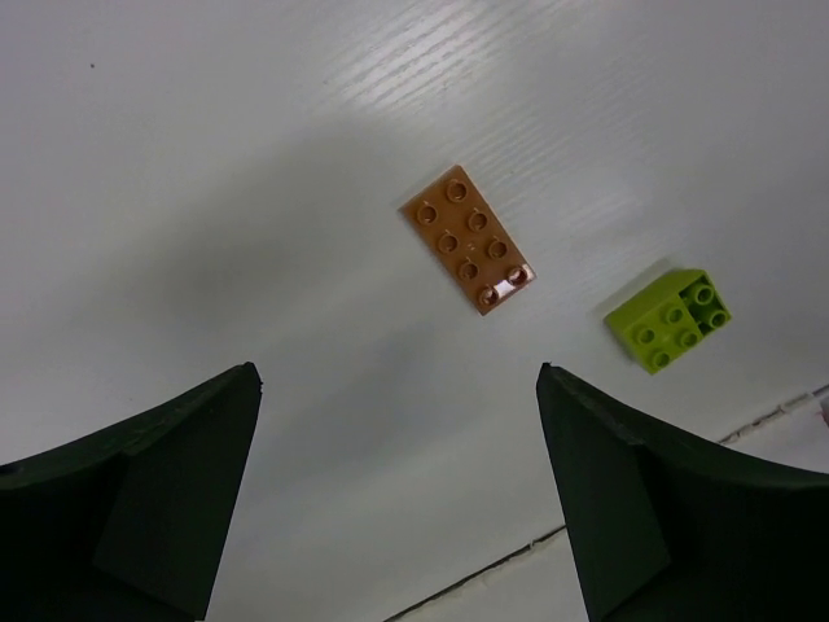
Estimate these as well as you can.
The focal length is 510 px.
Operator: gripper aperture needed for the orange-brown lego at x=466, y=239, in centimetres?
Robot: 3.2
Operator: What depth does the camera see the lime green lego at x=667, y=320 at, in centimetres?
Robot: 23.6
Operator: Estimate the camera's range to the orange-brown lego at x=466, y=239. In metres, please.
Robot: 0.227
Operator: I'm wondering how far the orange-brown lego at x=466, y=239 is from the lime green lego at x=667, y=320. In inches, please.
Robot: 4.0
